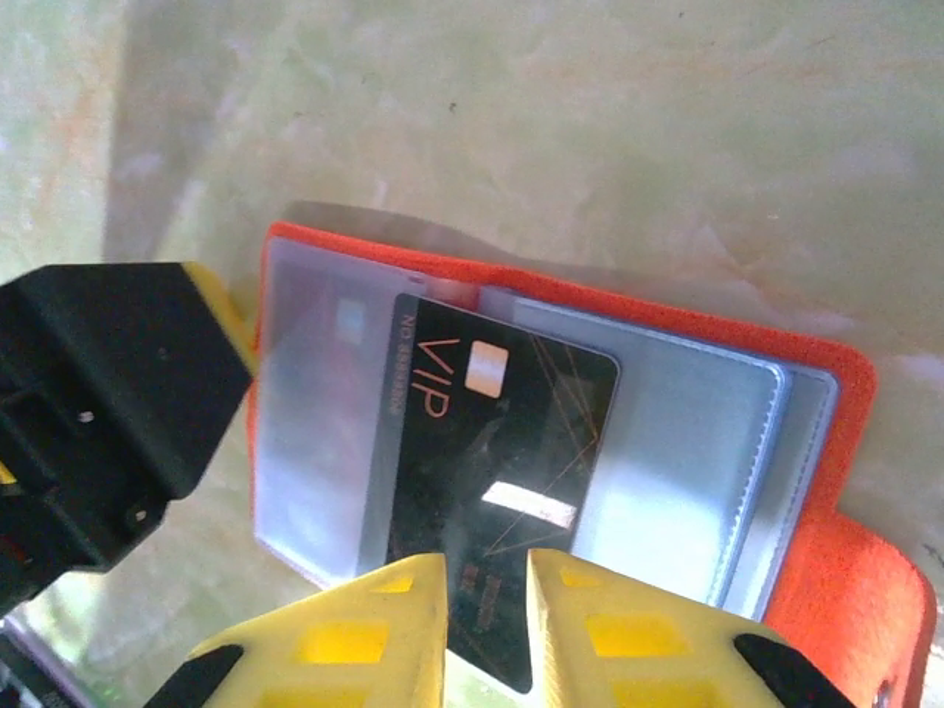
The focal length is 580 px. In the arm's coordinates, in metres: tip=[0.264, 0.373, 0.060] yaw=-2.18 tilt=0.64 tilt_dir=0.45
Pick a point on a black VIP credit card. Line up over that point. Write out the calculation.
Black VIP credit card: at (502, 428)
Spot straight below the gripper: (590, 492)
Gap right in the image ~ -0.022 m
Gap up in the image ~ 0.013 m
Image right, in the arm's axes = (cos(yaw), sin(yaw)) = (cos(-2.18), sin(-2.18)) = (-0.572, -0.820)
Image up, in the arm's axes = (-sin(yaw), cos(yaw)) = (0.820, -0.572)
Move = gap right * image right + gap up * image up = -0.022 * (-0.572, -0.820) + 0.013 * (0.820, -0.572) = (0.023, 0.011) m
Goal = tip + move = (0.264, 0.373) + (0.023, 0.011) = (0.287, 0.384) m
Distance to move = sqrt(0.023**2 + 0.011**2) = 0.025 m
Lined up before moving (within 0.02 m)? 0.025 >= 0.02, so no
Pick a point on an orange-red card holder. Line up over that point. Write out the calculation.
Orange-red card holder: at (873, 580)
Spot straight below the gripper: (590, 492)
Gap right in the image ~ 0.053 m
Gap up in the image ~ -0.007 m
Image right, in the arm's axes = (cos(yaw), sin(yaw)) = (cos(-2.18), sin(-2.18)) = (-0.572, -0.820)
Image up, in the arm's axes = (-sin(yaw), cos(yaw)) = (0.820, -0.572)
Move = gap right * image right + gap up * image up = 0.053 * (-0.572, -0.820) + (-0.007) * (0.820, -0.572) = (-0.036, -0.039) m
Goal = tip + move = (0.264, 0.373) + (-0.036, -0.039) = (0.228, 0.334) m
Distance to move = sqrt((-0.036)**2 + (-0.039)**2) = 0.053 m
Lined up before moving (within 0.02 m)? 0.053 >= 0.02, so no
